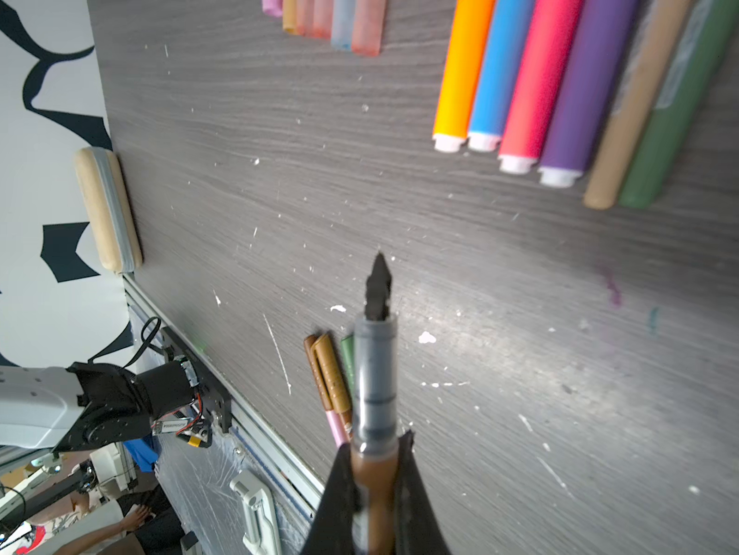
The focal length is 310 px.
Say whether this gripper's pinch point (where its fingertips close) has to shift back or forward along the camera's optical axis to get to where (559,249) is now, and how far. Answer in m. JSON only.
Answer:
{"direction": "forward", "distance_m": 0.039}

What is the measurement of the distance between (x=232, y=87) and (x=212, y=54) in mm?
39

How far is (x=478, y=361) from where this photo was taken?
16.9 centimetres

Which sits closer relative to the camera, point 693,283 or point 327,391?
point 693,283

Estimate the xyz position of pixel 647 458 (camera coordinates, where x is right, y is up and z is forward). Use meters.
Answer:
(0.117, -0.071, 0.127)

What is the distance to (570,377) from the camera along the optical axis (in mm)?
140

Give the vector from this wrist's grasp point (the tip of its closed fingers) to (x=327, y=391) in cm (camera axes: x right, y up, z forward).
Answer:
(-3.4, -3.3, 15.1)

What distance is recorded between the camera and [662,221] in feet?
0.361

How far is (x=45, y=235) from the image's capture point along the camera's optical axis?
0.527m

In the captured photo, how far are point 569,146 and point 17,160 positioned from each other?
0.715 m

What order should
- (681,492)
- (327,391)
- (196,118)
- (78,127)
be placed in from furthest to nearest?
(78,127) → (196,118) → (327,391) → (681,492)

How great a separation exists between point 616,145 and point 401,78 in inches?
4.14

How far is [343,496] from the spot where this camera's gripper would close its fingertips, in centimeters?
2.2

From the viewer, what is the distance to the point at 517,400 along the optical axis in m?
0.158

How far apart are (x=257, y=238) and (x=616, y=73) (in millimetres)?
260

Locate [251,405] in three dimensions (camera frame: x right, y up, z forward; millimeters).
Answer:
(-140, -143, 371)

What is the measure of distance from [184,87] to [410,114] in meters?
0.270

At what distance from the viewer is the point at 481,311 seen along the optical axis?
0.529 ft

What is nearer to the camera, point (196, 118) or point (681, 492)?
point (681, 492)

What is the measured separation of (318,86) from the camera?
7.90 inches

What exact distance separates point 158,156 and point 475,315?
0.419 metres

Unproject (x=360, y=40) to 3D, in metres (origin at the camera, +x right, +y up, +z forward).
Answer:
(-0.005, 0.113, 0.160)

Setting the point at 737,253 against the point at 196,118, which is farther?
the point at 196,118

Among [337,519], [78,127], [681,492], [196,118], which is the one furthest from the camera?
[78,127]

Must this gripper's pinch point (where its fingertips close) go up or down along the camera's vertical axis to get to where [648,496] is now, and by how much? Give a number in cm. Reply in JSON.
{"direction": "down", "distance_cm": 3.7}

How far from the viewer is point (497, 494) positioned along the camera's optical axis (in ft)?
0.583

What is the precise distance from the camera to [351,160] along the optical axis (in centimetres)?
19.7
